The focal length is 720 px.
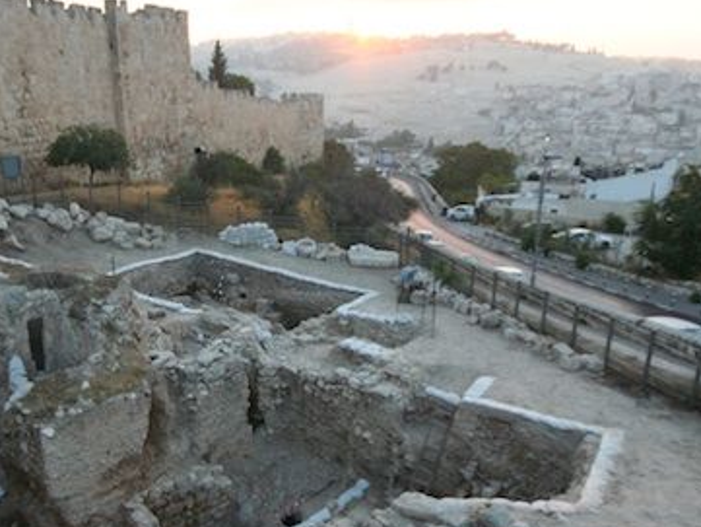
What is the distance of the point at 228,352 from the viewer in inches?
456

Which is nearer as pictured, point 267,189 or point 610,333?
point 610,333

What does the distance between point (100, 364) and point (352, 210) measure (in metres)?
19.0

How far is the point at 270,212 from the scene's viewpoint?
2493 cm

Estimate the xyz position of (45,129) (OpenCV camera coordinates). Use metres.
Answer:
(-10.58, -4.63, 23.95)

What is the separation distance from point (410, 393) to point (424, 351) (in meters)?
1.99

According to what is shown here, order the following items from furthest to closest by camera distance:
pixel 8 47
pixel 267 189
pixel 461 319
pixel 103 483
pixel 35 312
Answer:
pixel 267 189 > pixel 8 47 > pixel 461 319 > pixel 35 312 > pixel 103 483

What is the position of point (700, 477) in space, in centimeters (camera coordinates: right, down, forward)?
(435, 274, 966)

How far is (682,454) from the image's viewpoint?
10.3 meters

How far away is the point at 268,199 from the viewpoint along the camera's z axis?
87.2ft

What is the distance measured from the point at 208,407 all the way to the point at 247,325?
2570 millimetres

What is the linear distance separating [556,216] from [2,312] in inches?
1669

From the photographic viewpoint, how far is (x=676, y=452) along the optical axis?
10.3m

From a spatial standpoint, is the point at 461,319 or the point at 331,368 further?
the point at 461,319

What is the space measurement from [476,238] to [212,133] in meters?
18.4

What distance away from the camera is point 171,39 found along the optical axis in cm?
3008

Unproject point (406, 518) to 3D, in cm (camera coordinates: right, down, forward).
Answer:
(63, 302, 845)

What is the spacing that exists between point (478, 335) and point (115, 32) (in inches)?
777

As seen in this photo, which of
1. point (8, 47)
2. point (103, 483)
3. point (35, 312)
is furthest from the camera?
point (8, 47)

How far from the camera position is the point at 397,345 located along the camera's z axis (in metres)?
14.0

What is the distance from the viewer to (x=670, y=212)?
33865 millimetres

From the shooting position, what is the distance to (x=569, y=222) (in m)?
48.0

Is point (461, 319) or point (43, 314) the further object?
point (461, 319)
